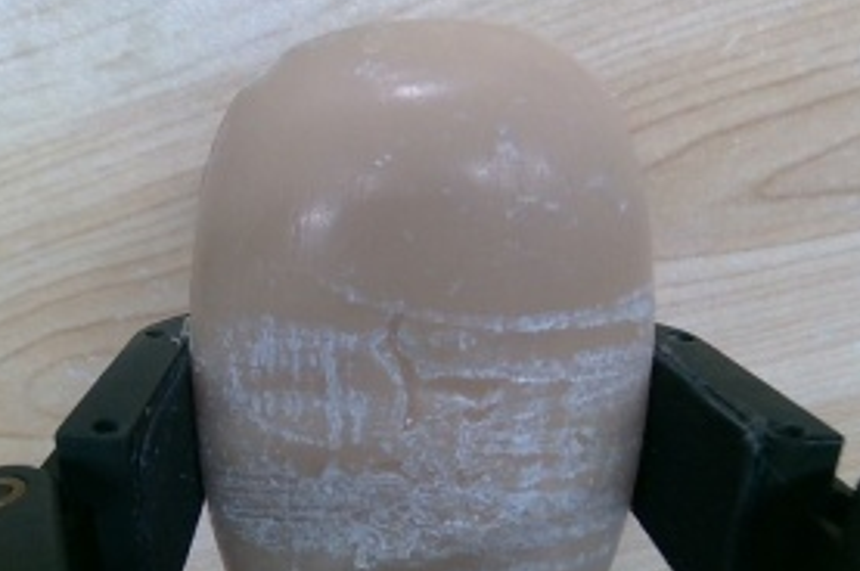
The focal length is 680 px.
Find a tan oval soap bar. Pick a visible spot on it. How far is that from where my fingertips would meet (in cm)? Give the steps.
Where the fingertips would meet: pixel (399, 398), depth ~ 11.4 cm
Tan oval soap bar: pixel (420, 287), depth ~ 6.2 cm
Ahead = object depth - fingertip depth = 6.2 - 11.4 = -5.2 cm
Right of the fingertips ~ -0.2 cm
Down from the fingertips ~ -1.4 cm
Total distance = sqrt(ahead**2 + right**2 + down**2) = sqrt((-5.2)**2 + (-0.2)**2 + (-1.4)**2) = 5.4 cm
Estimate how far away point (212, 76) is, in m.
0.116
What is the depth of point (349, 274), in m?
0.062
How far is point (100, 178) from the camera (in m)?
0.122
